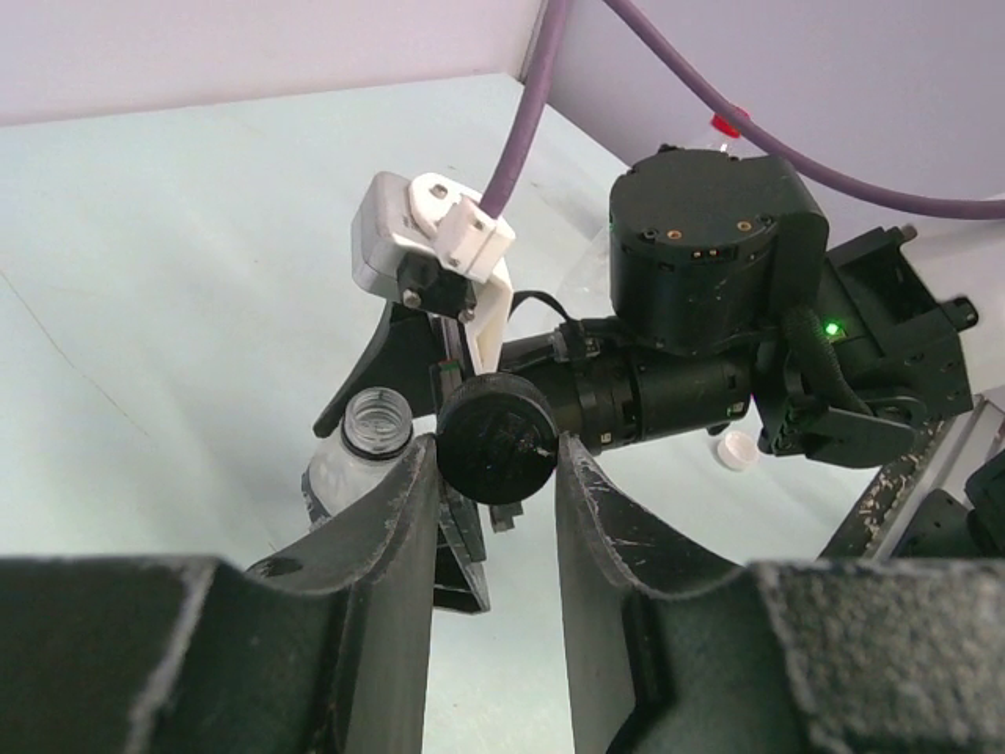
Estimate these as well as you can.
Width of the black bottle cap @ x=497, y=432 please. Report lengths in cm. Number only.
2.7
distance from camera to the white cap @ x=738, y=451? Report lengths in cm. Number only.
51.3
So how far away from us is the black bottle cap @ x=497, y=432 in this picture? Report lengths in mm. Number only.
137
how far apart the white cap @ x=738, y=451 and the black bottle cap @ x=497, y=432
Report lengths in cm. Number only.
42.6
